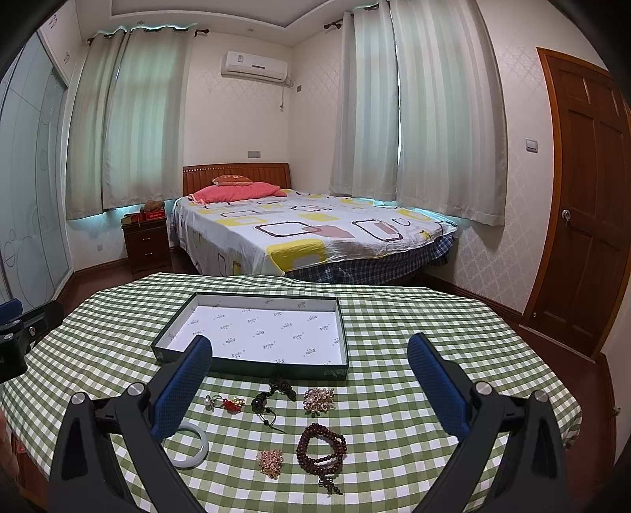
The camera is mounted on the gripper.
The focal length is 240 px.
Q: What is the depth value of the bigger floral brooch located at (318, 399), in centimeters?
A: Somewhere near 29 cm.
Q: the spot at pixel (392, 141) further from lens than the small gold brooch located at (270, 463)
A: yes
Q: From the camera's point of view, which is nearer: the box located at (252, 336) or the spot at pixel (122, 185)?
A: The box located at (252, 336) is closest.
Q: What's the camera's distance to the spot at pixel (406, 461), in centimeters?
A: Around 20 cm.
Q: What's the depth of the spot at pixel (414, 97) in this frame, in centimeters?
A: Looks like 136 cm.
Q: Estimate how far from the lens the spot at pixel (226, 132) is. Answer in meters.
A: Estimated at 2.36 m.
